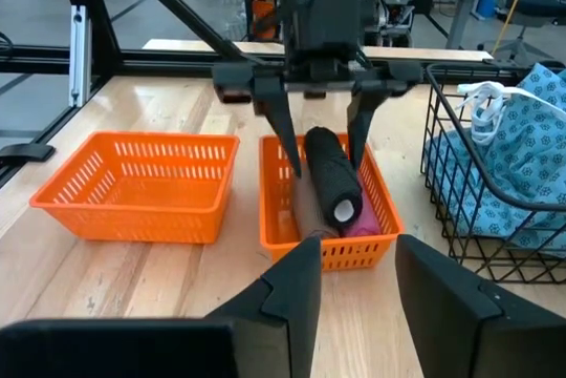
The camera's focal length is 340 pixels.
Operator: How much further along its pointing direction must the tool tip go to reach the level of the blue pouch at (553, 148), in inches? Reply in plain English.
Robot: I'd say 8.6 inches.
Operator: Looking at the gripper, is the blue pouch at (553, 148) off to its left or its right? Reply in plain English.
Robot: I'm going with right.
